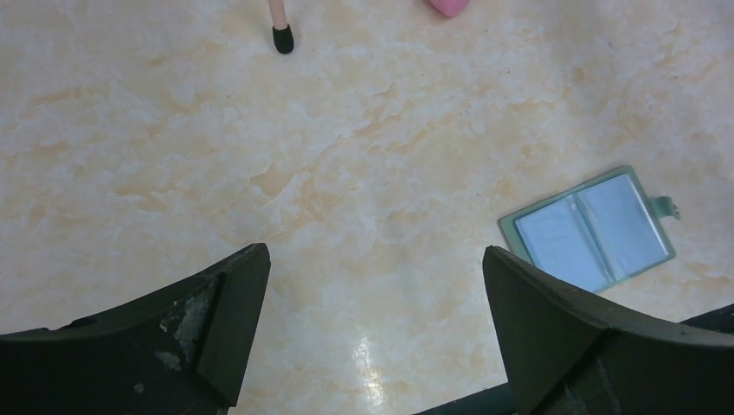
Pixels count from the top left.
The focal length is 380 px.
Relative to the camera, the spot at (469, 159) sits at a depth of 38 centimeters.
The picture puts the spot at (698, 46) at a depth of 43 centimeters.
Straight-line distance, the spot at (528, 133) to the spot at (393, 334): 25 centimeters.
